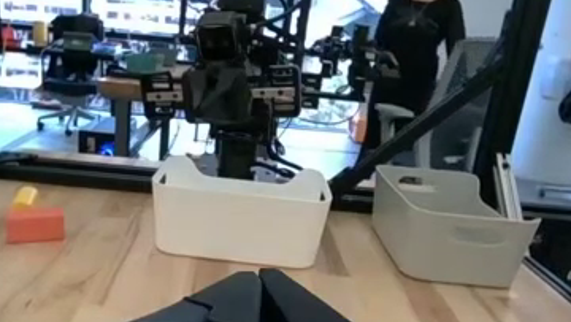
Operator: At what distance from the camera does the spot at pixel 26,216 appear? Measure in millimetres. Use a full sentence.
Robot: The z-distance from the camera to the spot at pixel 26,216 is 528 mm.
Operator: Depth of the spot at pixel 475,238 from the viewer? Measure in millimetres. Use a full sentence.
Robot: The spot at pixel 475,238 appears at a camera distance of 566 mm.
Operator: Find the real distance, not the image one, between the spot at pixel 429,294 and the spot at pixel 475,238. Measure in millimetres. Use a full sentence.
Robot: A straight line from the spot at pixel 429,294 to the spot at pixel 475,238 would be 76 mm long.
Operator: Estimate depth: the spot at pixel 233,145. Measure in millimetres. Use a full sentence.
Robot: In camera coordinates, the spot at pixel 233,145 has a depth of 725 mm.
